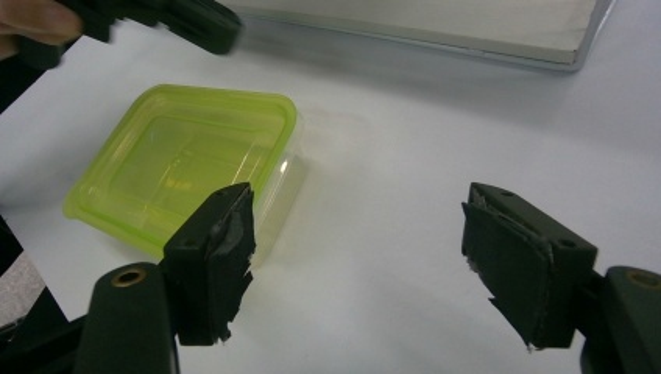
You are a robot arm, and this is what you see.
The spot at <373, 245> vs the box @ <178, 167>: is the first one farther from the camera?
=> Nope.
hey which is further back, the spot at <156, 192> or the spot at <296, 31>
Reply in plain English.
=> Comparing how far the spot at <156, 192> and the spot at <296, 31> are from the camera, the farther is the spot at <296, 31>.
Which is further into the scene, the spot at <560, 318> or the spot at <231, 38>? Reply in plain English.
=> Between the spot at <560, 318> and the spot at <231, 38>, the one lying at greater depth is the spot at <231, 38>.
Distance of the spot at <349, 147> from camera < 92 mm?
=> Nope.
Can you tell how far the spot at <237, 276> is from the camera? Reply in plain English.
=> From the viewpoint of this photo, the spot at <237, 276> is 83 mm away.
